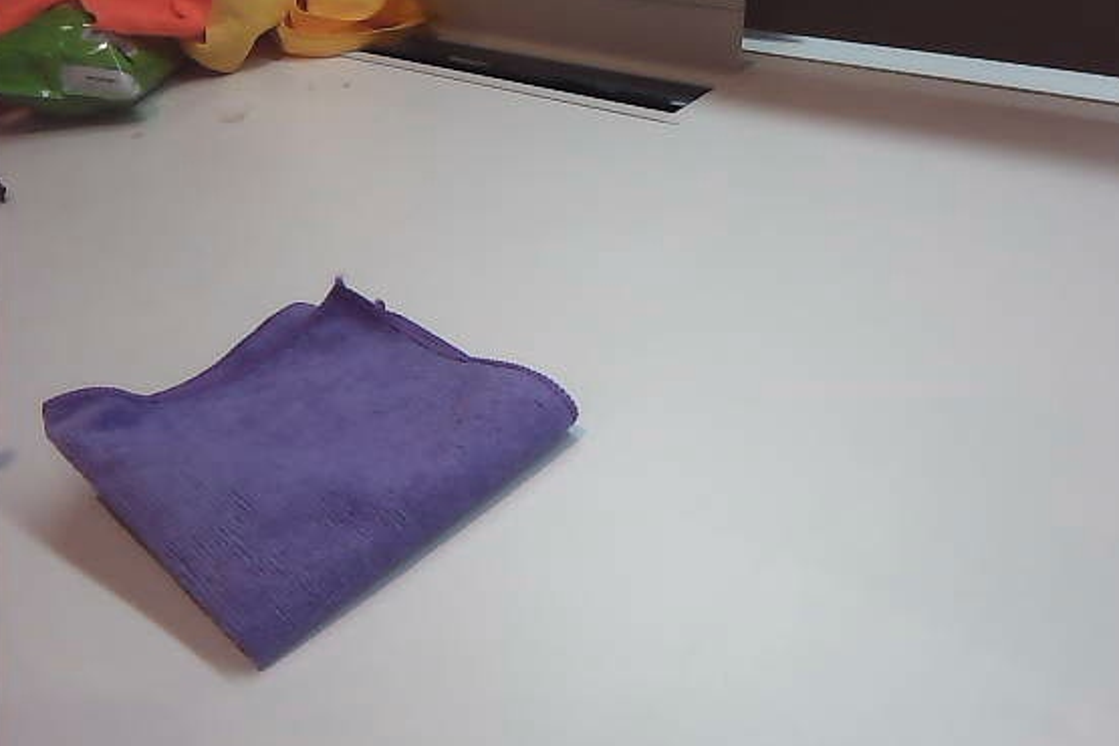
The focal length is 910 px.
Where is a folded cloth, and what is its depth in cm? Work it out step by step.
Location: (311, 448)
Edge pixels: (143, 545), (429, 333)
Size in pixels = √((429 − 143)² + (545 − 333)²) = 356 px
Actual size ≈ 15.5 cm
Depth = focal length × actual size ÷ size in pixels = 910 × 15.5 ÷ 356 = 39.6 cm
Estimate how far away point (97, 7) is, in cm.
74.1
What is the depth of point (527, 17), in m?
0.81
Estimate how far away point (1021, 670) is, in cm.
28.6
